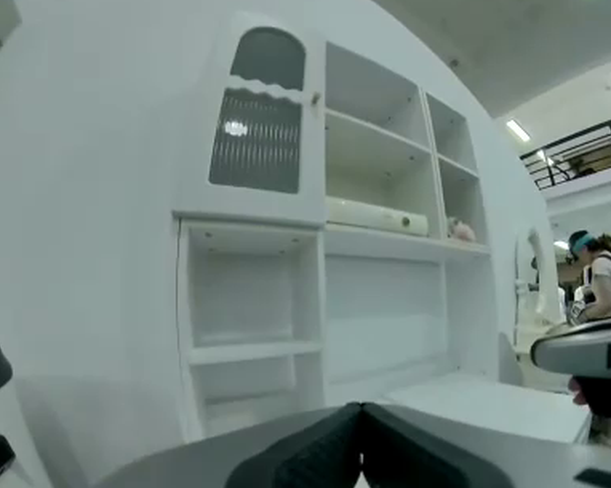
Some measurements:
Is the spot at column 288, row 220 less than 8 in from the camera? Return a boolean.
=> False
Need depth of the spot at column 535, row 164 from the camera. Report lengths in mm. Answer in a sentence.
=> The spot at column 535, row 164 is at a depth of 2948 mm.
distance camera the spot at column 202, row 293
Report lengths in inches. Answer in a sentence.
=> The spot at column 202, row 293 has a depth from the camera of 24.6 in.
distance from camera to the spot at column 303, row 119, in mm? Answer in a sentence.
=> Measured from the camera, the spot at column 303, row 119 is 557 mm away.
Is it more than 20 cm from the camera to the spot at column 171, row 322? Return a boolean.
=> True
